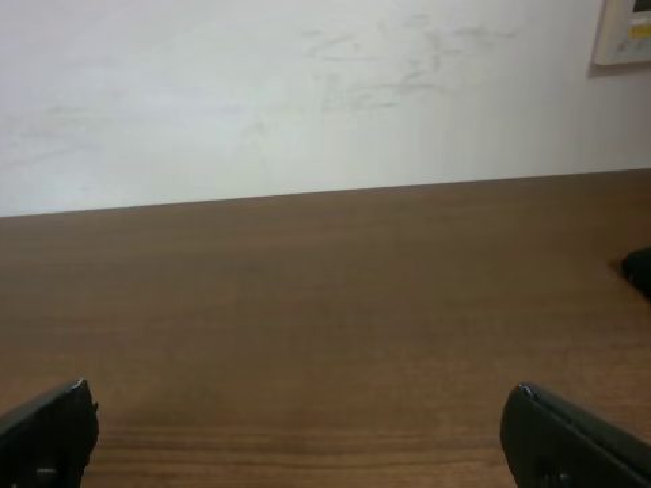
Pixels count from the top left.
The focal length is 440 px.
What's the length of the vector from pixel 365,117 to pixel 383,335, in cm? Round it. 33 centimeters.
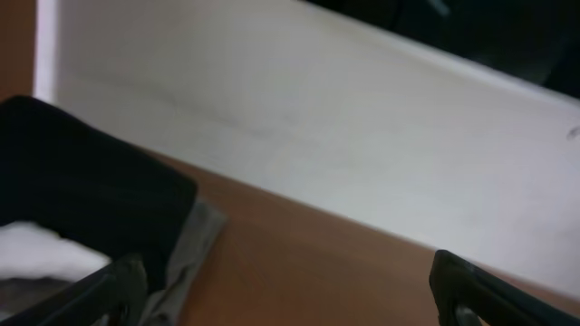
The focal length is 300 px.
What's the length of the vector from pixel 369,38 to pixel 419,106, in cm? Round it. 16 centimeters.
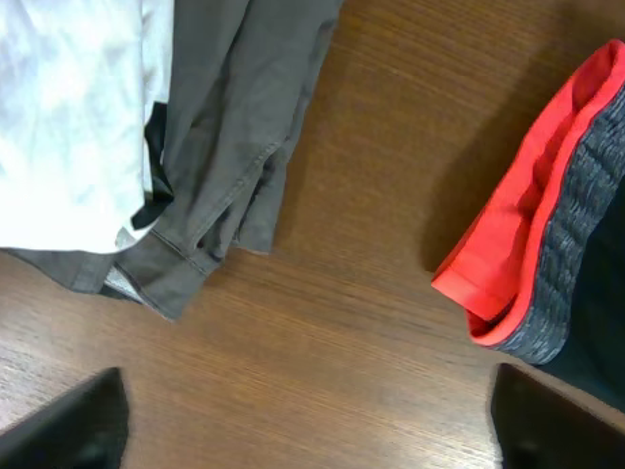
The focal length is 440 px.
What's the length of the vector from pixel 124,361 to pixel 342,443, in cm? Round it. 17 centimeters.
